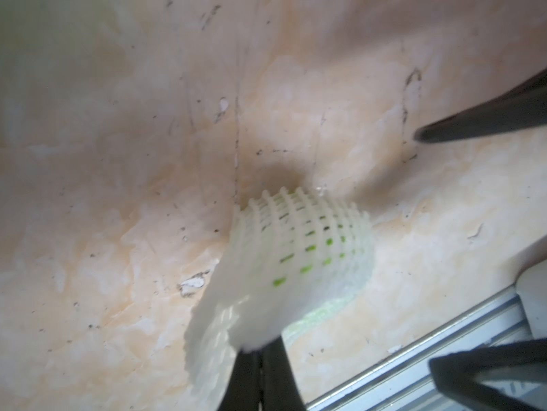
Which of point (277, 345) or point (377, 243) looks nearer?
point (277, 345)

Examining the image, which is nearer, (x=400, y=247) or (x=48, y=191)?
(x=48, y=191)

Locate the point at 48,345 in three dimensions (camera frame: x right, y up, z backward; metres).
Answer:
(-0.168, -0.098, -0.162)

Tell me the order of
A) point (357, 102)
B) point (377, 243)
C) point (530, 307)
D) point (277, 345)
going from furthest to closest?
point (530, 307), point (377, 243), point (357, 102), point (277, 345)

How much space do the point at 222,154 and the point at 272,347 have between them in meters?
0.110

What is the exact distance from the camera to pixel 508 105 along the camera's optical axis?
7.0 cm

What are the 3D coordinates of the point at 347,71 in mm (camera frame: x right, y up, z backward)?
(47, 81, -151)

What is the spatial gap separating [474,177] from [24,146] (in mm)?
310

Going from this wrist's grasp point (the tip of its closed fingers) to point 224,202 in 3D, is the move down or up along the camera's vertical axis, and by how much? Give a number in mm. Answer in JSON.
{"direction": "up", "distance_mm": 52}

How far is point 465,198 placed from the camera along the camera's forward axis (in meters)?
0.192

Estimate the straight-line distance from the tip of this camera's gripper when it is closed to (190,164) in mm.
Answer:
104

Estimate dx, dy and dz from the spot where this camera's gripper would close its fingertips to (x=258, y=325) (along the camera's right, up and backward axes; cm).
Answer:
(0.0, 1.1, 1.7)

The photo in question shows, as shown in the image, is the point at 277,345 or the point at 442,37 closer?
the point at 277,345

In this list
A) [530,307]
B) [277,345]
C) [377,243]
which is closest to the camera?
[277,345]

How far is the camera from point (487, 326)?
9.06 inches

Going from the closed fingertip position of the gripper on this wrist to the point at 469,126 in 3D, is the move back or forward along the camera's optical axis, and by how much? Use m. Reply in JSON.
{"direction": "back", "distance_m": 0.022}

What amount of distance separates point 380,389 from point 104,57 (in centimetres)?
33.2

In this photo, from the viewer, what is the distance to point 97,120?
13.2cm

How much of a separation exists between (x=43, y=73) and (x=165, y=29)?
0.073m

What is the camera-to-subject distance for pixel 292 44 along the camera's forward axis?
0.464 ft

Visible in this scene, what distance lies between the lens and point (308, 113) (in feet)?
0.504

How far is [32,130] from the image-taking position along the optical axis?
0.127m

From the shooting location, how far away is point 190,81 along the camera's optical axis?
13.6cm

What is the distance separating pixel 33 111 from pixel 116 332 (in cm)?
14.9

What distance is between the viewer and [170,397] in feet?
0.632

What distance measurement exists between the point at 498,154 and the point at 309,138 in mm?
150

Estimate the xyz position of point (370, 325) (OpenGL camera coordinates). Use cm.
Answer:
(8.4, -9.9, -20.9)
